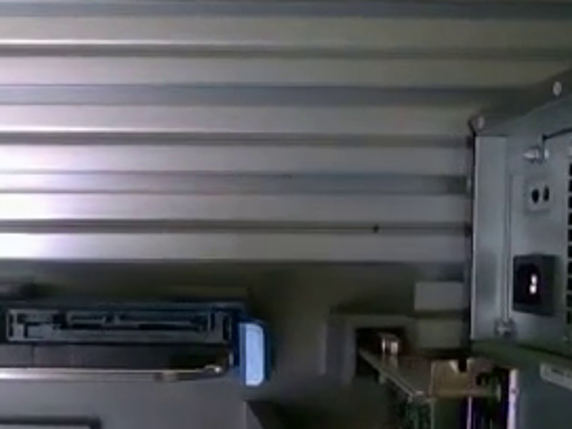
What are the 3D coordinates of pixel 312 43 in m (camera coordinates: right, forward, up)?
(0.010, 0.387, 0.077)

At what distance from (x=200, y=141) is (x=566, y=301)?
0.542 feet

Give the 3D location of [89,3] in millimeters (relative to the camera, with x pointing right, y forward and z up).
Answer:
(-89, 374, 95)

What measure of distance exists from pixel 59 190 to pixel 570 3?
0.25 m

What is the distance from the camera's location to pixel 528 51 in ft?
1.32

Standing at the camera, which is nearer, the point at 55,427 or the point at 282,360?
the point at 55,427

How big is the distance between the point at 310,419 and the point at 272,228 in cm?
8.7

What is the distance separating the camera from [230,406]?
14.38 inches

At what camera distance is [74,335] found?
8.49 inches

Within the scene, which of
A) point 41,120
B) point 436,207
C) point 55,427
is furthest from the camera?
point 436,207

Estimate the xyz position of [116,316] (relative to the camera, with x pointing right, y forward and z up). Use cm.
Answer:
(-4.6, 21.9, -2.7)

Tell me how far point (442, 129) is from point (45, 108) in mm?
180

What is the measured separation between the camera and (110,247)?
1.209 feet

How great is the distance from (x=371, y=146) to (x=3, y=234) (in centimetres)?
17.1

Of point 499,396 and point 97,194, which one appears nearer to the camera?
point 499,396

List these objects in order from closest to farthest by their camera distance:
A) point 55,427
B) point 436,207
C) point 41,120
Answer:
point 55,427, point 41,120, point 436,207

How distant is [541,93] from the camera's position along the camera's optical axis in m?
0.32

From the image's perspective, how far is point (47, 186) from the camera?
0.37 metres

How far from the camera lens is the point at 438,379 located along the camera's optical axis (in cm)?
25.8

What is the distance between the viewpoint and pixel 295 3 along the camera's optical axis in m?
0.39

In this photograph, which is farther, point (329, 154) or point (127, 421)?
point (329, 154)

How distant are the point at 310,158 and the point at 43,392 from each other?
15.9cm

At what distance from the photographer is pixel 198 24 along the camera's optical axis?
38.0 centimetres
